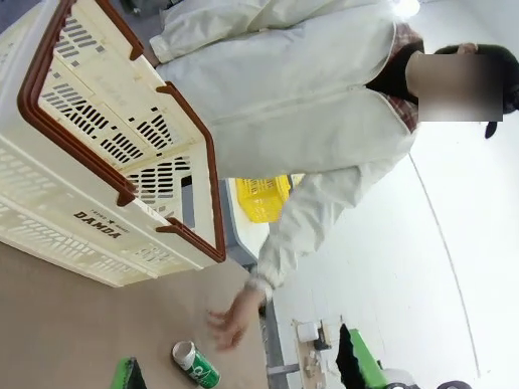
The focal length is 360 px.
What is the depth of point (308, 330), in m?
2.788
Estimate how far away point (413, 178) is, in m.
4.206
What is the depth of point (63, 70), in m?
0.453
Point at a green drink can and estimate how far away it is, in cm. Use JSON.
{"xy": [187, 356], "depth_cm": 70.1}
